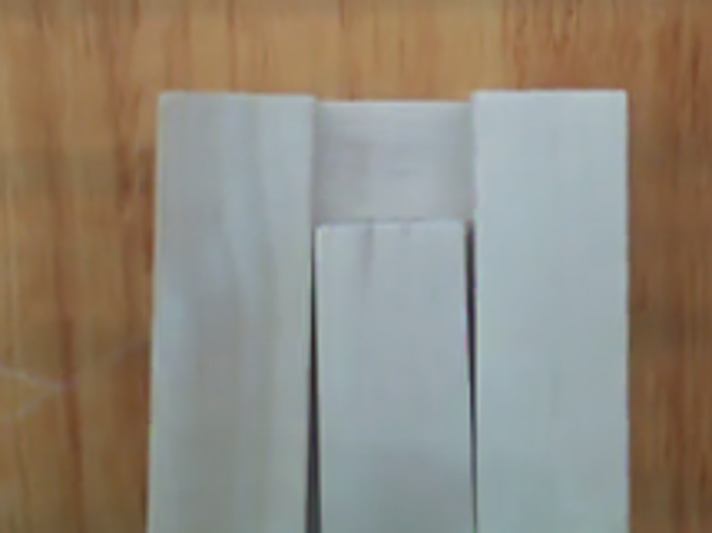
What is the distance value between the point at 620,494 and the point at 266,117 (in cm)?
8.2

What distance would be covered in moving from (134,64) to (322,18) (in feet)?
0.14

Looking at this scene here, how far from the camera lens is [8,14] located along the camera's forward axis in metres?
0.33

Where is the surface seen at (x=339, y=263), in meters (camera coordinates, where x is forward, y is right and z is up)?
(0.238, -0.003, 0.001)

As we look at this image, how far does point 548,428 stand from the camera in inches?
9.43

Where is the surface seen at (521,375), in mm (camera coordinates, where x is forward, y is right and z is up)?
(239, 26, -17)

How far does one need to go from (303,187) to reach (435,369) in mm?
36

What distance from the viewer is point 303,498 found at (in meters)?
0.24

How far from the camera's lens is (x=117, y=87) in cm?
33.5

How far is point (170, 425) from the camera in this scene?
0.787ft

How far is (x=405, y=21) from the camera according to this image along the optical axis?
0.33 meters

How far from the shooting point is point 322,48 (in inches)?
13.17

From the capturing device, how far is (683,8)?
33.4 centimetres

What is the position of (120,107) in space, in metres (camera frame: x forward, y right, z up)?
(0.336, -0.052, 0.035)

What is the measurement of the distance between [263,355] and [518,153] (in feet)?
0.17

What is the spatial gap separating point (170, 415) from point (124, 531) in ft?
0.37

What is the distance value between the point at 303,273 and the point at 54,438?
12.5 cm

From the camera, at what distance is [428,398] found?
24.0 centimetres
